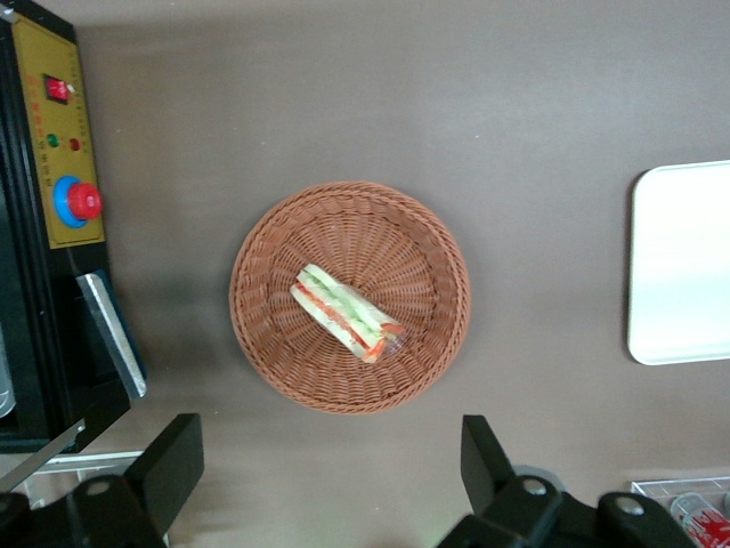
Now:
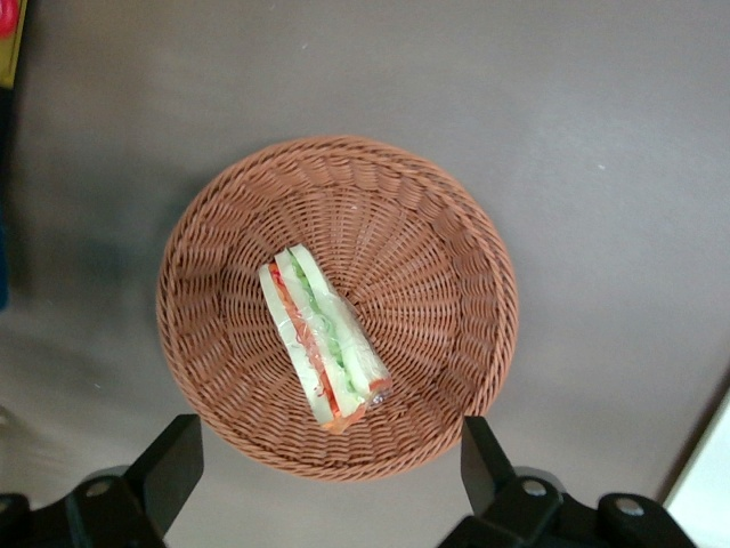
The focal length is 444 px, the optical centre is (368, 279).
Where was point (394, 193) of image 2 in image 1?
[353, 208]
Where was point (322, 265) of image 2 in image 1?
[328, 271]
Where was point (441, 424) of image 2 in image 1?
[445, 341]
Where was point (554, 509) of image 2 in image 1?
on the gripper
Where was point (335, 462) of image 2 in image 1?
[388, 394]
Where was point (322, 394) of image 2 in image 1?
[355, 342]
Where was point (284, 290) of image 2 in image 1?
[310, 294]
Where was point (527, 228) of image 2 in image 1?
[448, 194]
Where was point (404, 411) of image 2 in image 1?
[421, 345]
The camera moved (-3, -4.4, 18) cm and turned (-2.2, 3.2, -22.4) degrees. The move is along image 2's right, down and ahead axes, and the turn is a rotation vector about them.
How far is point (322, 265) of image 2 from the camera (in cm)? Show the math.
In image 1: (328, 271)
Lens distortion: small
Without the rotation = (328, 271) rotated by (2.2, -3.2, 22.4) degrees = (313, 235)
Disparity in y = 235 - 265 = -30 px
Pixels from centre = 235 - 279 = -44 px
Depth = (focal length * move down - pixels from centre * move ahead) / disparity = (444 * (-4.4) - (-44) * 18) / (-30) = (-1953.6 - (-792)) / (-30) = -1161.6 / (-30) = 38.7 cm
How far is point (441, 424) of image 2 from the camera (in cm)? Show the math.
In image 1: (445, 341)
Lens distortion: small
Without the rotation = (445, 341) rotated by (2.2, -3.2, 22.4) degrees = (394, 343)
Disparity in y = 343 - 424 = -81 px
Pixels from centre = 343 - 279 = 64 px
Depth = (focal length * move down - pixels from centre * move ahead) / disparity = (444 * (-4.4) - 64 * 18) / (-81) = (-1953.6 - 1152) / (-81) = -3105.6 / (-81) = 38.3 cm
